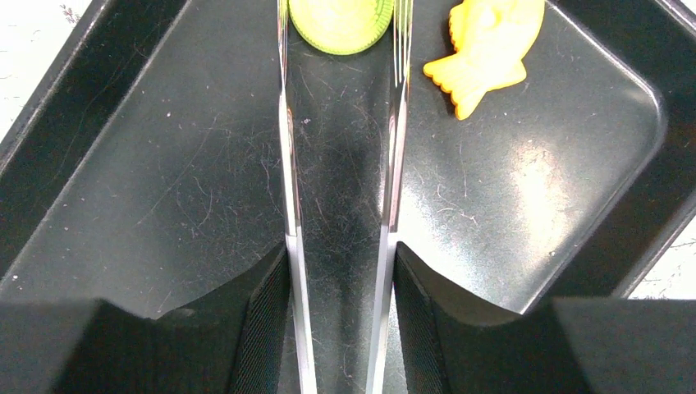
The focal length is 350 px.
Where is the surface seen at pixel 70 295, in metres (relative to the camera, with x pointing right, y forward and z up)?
(-0.130, 0.162, -0.044)

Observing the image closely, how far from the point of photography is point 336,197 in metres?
0.16

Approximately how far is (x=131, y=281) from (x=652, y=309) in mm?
186

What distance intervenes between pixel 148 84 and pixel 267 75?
52mm

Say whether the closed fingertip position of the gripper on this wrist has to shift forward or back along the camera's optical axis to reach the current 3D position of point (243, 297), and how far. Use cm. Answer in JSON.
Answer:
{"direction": "back", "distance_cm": 6.4}

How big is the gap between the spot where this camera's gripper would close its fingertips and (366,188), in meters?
0.03

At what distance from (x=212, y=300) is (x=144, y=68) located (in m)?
0.12

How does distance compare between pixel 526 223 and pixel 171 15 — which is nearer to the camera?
pixel 171 15

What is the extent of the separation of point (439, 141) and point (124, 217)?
0.485 ft

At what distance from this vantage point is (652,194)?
0.16 metres

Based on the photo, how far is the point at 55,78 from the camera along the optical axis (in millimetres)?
129

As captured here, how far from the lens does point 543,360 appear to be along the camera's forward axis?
0.133 feet

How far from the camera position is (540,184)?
0.17m

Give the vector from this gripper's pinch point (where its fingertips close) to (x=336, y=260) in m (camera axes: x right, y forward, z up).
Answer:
(-0.004, 0.017, -0.009)

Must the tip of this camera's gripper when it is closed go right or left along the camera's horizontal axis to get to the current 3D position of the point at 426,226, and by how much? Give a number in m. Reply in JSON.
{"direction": "right", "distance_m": 0.038}

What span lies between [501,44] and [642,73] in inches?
2.92

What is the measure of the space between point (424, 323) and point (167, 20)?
0.16 m

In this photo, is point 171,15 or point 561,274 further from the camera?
point 561,274

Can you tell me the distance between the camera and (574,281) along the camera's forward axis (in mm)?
165

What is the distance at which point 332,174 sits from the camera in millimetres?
162

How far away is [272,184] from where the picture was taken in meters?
0.16

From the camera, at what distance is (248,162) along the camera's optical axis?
159mm

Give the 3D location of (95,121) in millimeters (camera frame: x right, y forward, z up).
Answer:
(-109, 149, 34)

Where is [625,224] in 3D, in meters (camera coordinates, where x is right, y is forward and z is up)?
(0.127, 0.161, -0.011)
